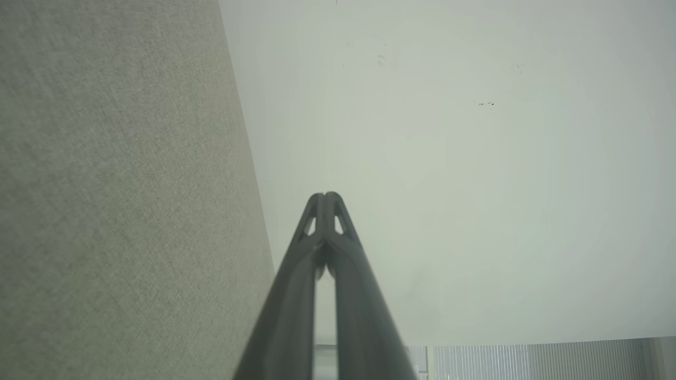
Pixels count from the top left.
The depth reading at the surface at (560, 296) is 78.7 cm.
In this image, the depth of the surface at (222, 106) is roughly 29.6 cm.
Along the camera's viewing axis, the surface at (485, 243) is 71.9 cm out.
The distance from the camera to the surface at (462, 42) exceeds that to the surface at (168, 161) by 28.4 cm.
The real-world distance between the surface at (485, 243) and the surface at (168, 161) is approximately 77.9 cm.
